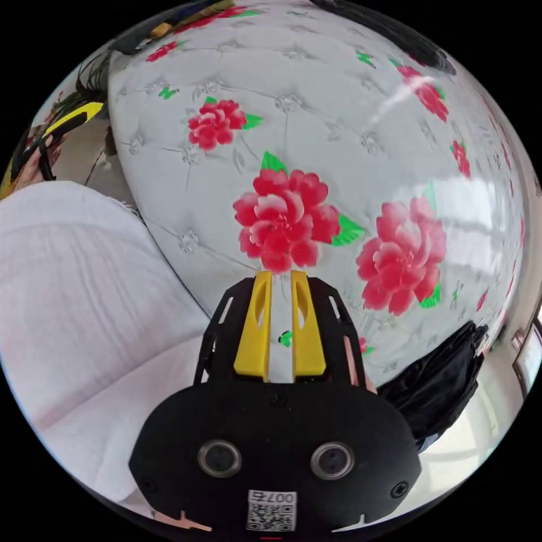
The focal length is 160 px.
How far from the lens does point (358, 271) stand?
0.443ft

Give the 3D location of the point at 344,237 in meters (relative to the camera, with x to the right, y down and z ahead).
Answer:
(0.066, -0.035, 0.127)

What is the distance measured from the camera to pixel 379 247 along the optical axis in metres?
0.123

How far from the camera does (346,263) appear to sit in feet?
0.440

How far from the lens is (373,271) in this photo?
0.438 ft

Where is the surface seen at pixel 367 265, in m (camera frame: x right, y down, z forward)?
(0.093, -0.012, 0.131)

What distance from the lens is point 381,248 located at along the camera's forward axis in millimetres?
123

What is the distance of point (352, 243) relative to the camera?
12.6 cm

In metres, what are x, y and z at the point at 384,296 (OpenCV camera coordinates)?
(0.125, 0.020, 0.144)

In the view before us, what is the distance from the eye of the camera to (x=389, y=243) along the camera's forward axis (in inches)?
4.75

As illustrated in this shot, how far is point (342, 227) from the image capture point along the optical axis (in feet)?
0.406

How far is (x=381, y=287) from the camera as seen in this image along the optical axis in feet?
0.456
